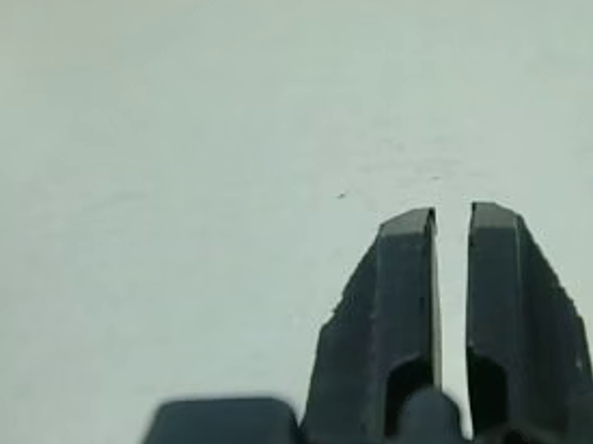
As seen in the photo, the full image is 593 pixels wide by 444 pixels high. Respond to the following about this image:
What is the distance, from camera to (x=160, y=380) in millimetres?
192

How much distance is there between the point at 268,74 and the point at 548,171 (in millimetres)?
158

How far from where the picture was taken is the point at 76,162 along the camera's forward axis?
0.980 feet

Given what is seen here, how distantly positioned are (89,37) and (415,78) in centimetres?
20.6

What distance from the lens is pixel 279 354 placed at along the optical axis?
0.617 ft

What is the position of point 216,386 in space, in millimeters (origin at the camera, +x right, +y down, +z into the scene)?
(-21, 46, 184)

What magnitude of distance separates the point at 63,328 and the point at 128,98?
15.0 centimetres

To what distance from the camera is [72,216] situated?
0.27 meters

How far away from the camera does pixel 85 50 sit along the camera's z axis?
1.294 ft

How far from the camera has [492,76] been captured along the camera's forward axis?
28.5 centimetres

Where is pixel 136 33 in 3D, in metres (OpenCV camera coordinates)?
(-0.088, -0.108, 0.403)

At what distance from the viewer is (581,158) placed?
226 mm

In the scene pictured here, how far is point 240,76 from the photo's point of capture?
1.092 feet

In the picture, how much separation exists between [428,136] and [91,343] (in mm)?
142

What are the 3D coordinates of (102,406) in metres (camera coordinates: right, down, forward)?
(-0.052, 0.051, 0.190)

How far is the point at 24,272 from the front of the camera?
246 millimetres

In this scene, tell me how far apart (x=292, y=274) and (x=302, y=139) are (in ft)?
0.27

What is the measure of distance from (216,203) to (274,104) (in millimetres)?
73
